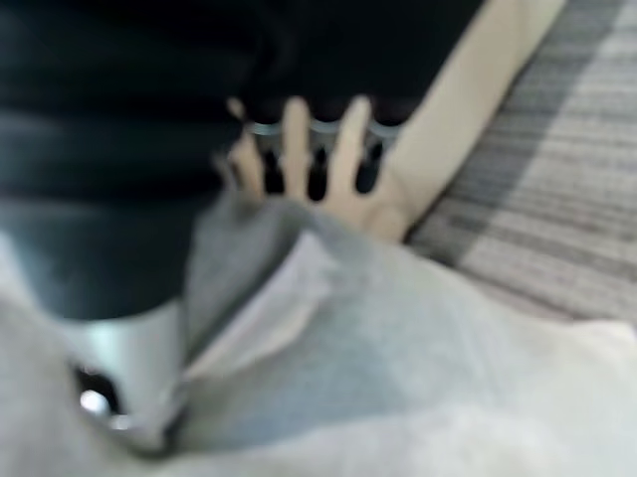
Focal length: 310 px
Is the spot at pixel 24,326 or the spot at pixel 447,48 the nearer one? spot at pixel 447,48
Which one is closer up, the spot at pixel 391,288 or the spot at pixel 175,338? spot at pixel 175,338
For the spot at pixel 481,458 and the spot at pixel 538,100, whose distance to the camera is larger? spot at pixel 538,100
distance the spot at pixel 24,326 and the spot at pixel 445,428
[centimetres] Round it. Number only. 18
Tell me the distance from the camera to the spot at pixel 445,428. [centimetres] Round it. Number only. 14
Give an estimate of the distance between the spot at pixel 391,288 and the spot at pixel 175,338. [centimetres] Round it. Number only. 10
